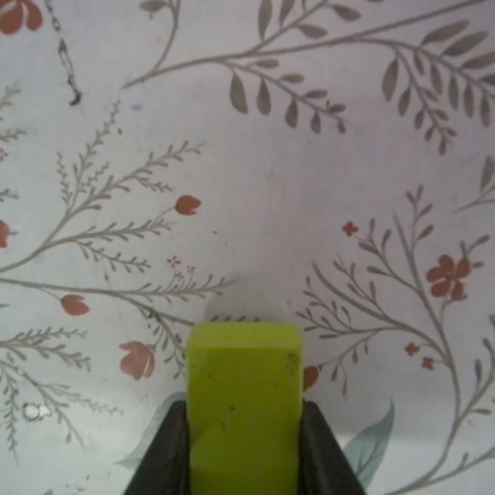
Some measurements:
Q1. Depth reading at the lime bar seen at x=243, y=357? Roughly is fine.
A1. 8 cm.

